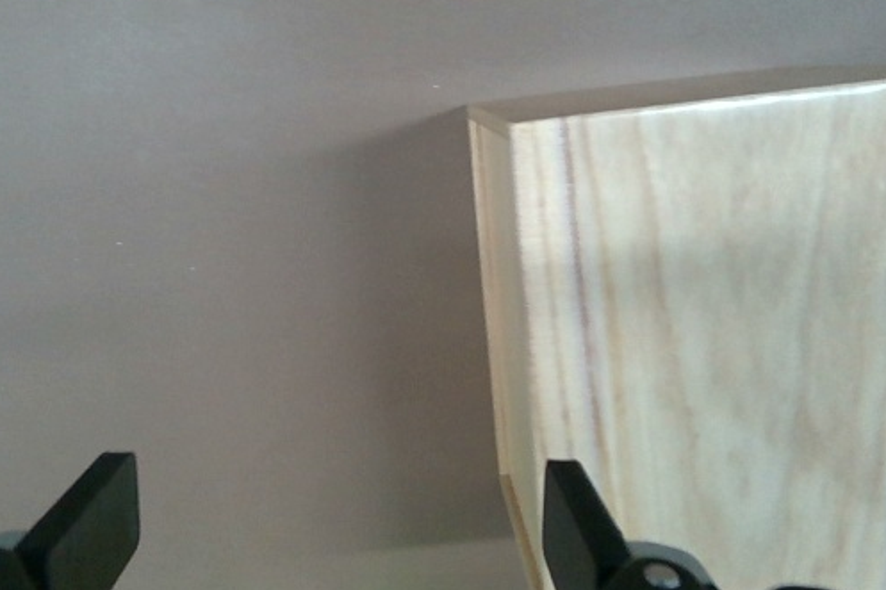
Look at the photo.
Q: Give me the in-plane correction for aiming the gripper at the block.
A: Shift it 0.191 m to the right and 0.035 m up.
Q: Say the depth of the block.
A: Around 0.379 m.
